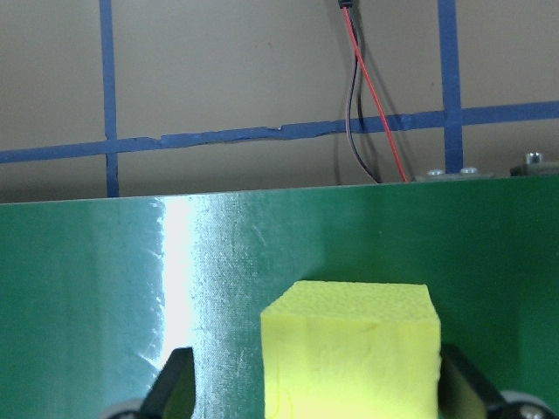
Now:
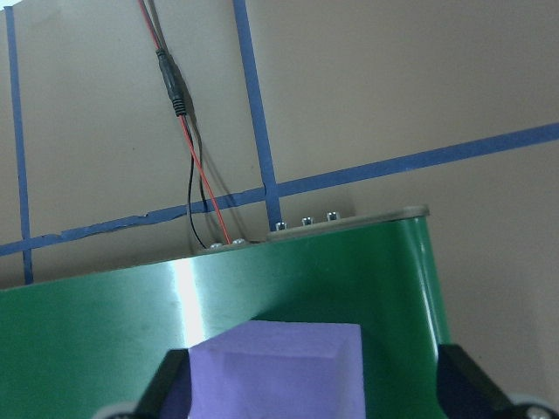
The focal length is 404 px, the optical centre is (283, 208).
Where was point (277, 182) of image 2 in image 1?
[462, 106]
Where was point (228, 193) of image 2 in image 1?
[395, 113]
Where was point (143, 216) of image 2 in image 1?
[277, 128]
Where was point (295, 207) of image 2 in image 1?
[482, 139]
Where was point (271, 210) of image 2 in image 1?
[449, 140]
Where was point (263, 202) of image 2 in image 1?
[440, 129]
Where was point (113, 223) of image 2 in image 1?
[234, 134]
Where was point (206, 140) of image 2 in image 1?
[372, 45]
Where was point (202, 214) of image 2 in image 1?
[356, 134]
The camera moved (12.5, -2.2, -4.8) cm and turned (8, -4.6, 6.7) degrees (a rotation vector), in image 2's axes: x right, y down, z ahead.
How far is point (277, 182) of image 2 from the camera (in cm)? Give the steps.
Match in image 1: (462, 106)
Lens distortion: small
With the camera's turn undone = (462, 106) rotated by (-8, 4.6, -6.7) degrees = (486, 139)
Shift in x = 486 − 277 = 209 px
Pixels from centre = 486 − 283 = 203 px
Depth = (focal length × move right − pixels from centre × move ahead) / shift = (404 × 12.5 − 203 × (-4.8)) / 209 = (5050 − (-974.4)) / 209 = 6024.4 / 209 = 28.8 cm
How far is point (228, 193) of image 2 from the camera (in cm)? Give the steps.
Match in image 1: (395, 113)
Lens distortion: small
With the camera's turn undone = (395, 113) rotated by (-8, 4.6, -6.7) degrees = (419, 155)
Shift in x = 419 − 228 = 191 px
Pixels from centre = 419 − 283 = 136 px
Depth = (focal length × move right − pixels from centre × move ahead) / shift = (404 × 12.5 − 136 × (-4.8)) / 191 = (5050 − (-652.8)) / 191 = 5702.8 / 191 = 29.9 cm
